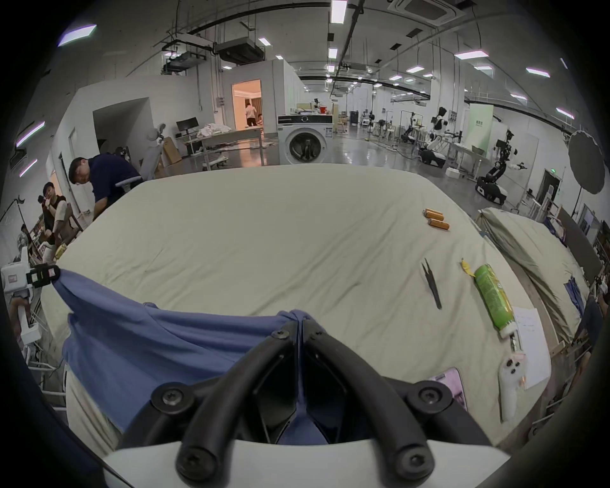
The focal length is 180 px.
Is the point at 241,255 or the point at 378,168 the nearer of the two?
the point at 241,255

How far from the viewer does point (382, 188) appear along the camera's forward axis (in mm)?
665

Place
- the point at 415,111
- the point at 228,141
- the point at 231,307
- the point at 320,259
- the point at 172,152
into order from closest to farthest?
the point at 231,307 < the point at 320,259 < the point at 228,141 < the point at 172,152 < the point at 415,111

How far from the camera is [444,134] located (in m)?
2.89

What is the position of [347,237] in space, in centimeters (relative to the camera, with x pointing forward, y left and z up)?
(42.5, -10.2, 1.6)

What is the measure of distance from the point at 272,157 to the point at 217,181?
3286 millimetres

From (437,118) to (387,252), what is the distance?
4.84 m

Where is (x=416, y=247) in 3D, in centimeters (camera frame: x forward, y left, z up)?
(39.5, -27.9, -0.7)

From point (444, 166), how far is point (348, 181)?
507.6 cm

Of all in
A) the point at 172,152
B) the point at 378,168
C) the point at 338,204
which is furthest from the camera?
the point at 172,152

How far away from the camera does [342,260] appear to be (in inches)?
14.53

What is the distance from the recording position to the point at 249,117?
6.05m

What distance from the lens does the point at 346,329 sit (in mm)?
257

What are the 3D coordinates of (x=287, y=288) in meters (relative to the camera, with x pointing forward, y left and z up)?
(0.320, 0.032, -0.081)

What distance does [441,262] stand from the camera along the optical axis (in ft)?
1.16

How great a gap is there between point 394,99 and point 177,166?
26.733 ft

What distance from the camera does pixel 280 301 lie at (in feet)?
0.99

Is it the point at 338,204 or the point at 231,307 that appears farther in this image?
the point at 338,204

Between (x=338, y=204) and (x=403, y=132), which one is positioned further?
(x=403, y=132)

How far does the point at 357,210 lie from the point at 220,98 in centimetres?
740.9

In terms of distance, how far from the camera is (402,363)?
203mm

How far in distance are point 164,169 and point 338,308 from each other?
6.05 metres

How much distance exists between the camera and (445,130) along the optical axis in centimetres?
281.7
